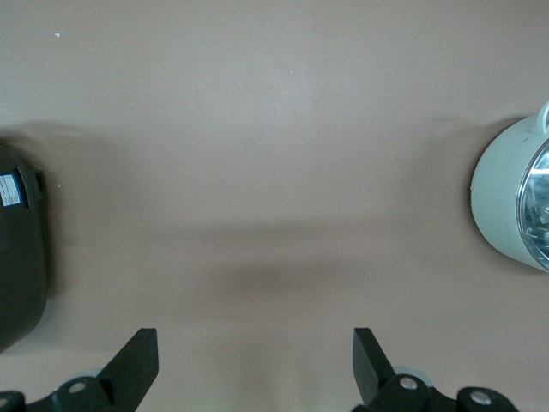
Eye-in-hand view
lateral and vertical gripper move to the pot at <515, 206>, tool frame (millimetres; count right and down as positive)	[332, -42]
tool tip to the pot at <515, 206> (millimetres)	440
